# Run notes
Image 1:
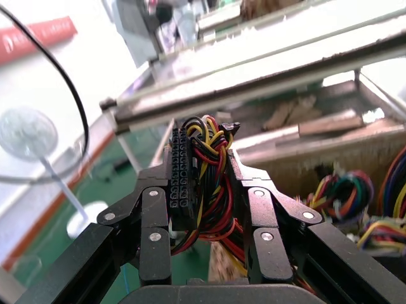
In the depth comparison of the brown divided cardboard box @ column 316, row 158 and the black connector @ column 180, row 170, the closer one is the black connector.
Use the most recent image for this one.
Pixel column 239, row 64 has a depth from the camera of 37in.
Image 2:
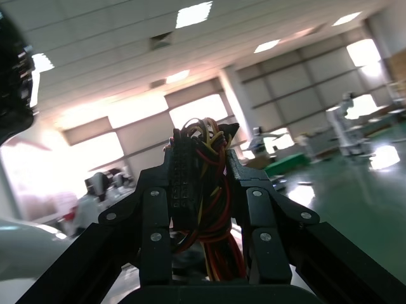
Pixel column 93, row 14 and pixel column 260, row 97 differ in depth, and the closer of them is pixel column 93, row 14.
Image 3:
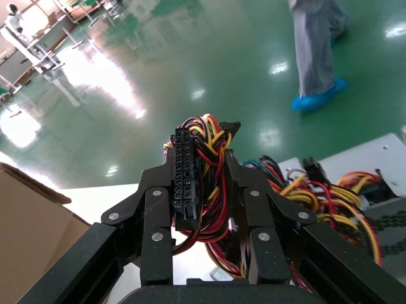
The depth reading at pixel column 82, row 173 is 96in.
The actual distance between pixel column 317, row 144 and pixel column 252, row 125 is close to 18in.
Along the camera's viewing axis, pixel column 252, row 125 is 73in out.
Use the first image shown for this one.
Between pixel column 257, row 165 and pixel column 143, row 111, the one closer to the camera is pixel column 257, row 165.
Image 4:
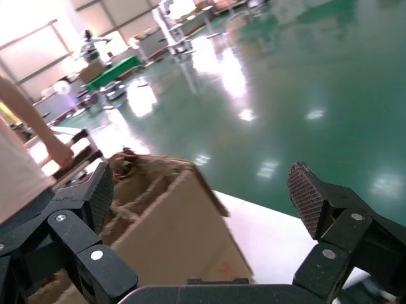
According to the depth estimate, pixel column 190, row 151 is 109in from the camera.
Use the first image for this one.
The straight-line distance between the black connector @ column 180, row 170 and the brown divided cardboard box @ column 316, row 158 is 8in.
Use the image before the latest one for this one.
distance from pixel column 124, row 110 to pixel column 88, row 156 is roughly 25in
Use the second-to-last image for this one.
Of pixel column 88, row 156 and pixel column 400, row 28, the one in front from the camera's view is pixel column 400, row 28.
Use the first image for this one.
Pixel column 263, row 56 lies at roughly 36in from the camera.
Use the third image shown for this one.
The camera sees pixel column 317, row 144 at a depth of 60in.
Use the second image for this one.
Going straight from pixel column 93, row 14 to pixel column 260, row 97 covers 206in.
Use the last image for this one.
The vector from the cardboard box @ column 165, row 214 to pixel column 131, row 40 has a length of 310in.
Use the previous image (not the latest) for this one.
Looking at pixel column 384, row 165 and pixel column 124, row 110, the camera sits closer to pixel column 384, row 165.
